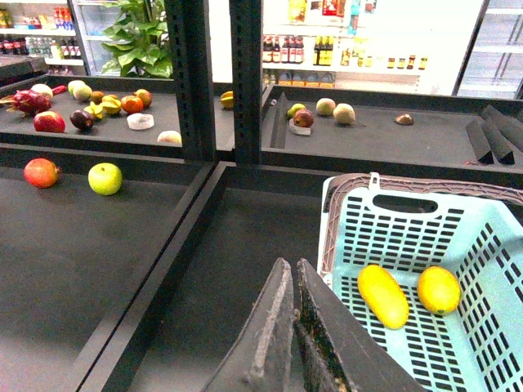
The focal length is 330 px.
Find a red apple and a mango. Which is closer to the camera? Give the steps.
Red apple: at (42, 172), depth ≈ 86.4 cm
Mango: at (382, 296), depth ≈ 53.8 cm
Comparison: 53.8 < 86.4
Closer to the camera: mango
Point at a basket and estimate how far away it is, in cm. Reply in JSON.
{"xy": [491, 244], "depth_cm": 50.6}
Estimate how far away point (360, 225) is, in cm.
58.1
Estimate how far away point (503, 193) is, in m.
0.34
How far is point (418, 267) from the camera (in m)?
0.60
